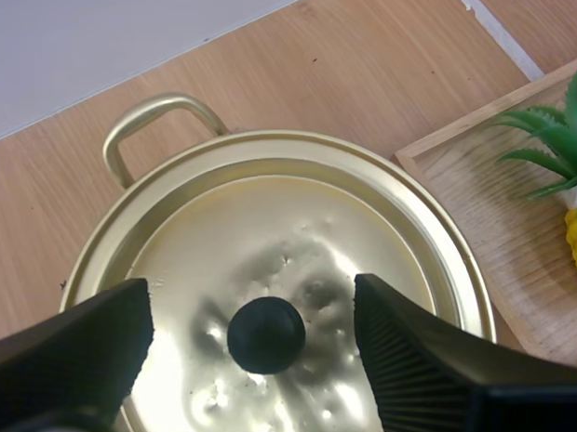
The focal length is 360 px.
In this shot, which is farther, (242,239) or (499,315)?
(499,315)

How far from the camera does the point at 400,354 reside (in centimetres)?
8.1

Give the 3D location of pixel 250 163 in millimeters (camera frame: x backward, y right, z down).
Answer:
(-161, -17, -24)

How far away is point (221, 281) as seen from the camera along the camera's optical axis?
148 mm

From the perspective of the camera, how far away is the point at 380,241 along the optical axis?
153mm

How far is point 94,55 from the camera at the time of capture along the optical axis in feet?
0.882

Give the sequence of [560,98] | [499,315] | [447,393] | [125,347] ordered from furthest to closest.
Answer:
1. [560,98]
2. [499,315]
3. [125,347]
4. [447,393]

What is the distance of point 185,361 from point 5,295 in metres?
0.159

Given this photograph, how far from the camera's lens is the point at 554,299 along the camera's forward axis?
202 mm

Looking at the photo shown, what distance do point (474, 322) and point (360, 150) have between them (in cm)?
8.3

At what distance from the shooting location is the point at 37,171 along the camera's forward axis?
0.805 ft

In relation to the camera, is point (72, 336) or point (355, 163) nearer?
point (72, 336)

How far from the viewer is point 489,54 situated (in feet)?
0.837

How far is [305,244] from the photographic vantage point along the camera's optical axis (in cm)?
15.0

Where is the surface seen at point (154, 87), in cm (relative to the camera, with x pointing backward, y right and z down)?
(-26.0, -9.6, -9.3)

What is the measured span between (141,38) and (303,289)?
238 mm

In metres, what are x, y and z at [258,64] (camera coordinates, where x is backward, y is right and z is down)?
(-0.262, -0.022, -0.110)

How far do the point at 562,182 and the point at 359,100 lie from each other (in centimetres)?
13.1

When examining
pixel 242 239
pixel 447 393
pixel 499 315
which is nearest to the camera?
pixel 447 393

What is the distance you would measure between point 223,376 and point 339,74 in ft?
0.690

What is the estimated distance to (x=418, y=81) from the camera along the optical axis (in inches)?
9.93

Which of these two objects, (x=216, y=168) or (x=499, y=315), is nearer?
(x=216, y=168)

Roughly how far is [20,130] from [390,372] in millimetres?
287
